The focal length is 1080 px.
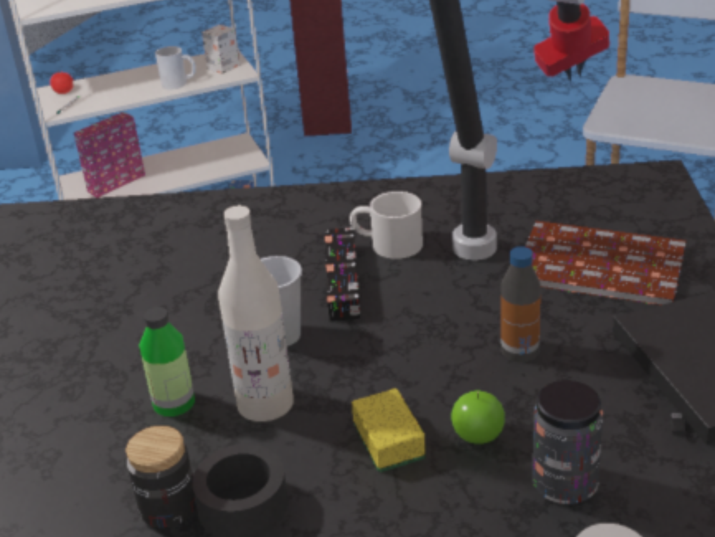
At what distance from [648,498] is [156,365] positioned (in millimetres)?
636

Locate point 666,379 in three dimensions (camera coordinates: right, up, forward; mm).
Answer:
(403, -144, 1412)

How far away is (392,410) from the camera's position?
138.1 centimetres

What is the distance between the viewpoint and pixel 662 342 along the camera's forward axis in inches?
57.89

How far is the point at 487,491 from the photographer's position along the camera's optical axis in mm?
1310

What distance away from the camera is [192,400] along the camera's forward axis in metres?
1.48

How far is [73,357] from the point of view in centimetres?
158.5

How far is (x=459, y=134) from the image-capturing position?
5.243ft

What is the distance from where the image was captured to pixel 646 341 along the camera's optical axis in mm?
1476

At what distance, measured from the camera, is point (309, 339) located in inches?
62.21

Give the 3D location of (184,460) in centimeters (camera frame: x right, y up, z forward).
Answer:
(-20.1, -22.2, 126.8)

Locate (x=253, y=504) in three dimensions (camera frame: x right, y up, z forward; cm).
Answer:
(-11.9, -27.1, 125.5)

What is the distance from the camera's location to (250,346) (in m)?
1.37

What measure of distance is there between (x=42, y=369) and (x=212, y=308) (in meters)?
0.26

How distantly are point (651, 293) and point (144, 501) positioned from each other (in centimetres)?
78.7
